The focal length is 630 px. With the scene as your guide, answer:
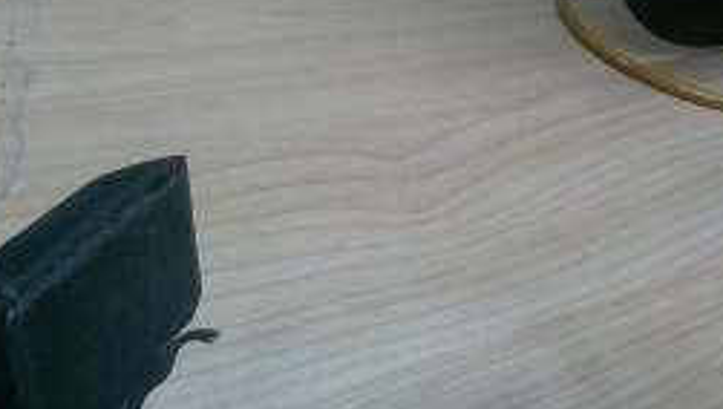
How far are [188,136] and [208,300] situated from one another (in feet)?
0.232

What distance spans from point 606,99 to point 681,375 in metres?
0.119

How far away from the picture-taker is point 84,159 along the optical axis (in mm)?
210

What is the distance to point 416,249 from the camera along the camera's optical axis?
0.180 m

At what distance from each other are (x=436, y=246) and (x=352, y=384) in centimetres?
4.9

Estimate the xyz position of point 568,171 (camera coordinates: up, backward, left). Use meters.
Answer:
(0.011, -0.203, -0.070)

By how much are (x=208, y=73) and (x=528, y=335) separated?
0.157 meters

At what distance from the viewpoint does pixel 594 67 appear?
24.9 centimetres

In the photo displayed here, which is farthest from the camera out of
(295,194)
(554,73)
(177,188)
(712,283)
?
(554,73)

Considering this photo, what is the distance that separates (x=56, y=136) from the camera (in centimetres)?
21.9

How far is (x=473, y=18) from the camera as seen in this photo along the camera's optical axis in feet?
0.911

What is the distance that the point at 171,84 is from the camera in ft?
0.788

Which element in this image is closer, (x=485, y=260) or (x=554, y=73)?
(x=485, y=260)

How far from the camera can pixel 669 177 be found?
0.200 meters

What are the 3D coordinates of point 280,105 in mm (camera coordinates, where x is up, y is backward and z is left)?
(36, -231, 29)

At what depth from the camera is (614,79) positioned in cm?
24.3

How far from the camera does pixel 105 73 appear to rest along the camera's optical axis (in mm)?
246

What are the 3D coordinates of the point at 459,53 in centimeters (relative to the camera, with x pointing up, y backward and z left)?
(6.3, -25.6, -4.1)

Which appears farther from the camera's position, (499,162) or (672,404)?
(499,162)

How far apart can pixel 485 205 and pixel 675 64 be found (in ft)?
0.410

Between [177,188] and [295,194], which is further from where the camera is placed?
[295,194]

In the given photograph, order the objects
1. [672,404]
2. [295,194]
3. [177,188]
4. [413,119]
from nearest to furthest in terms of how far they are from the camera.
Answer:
1. [177,188]
2. [672,404]
3. [295,194]
4. [413,119]

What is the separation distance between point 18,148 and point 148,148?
4.1 cm
